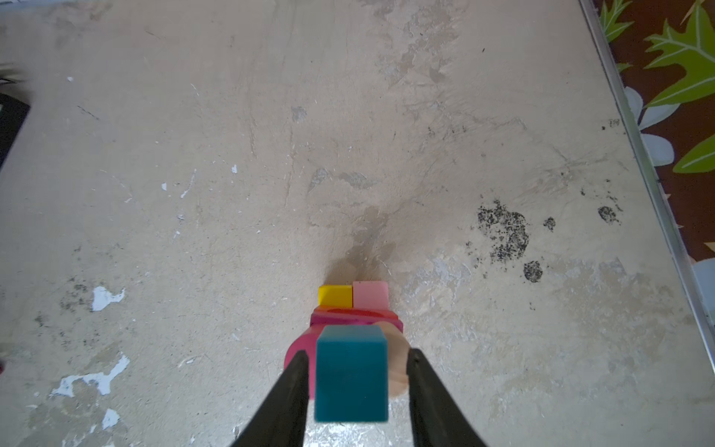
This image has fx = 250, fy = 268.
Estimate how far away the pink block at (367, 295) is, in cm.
20.1
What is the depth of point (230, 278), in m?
0.239
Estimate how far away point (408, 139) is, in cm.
26.2
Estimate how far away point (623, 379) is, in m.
0.225
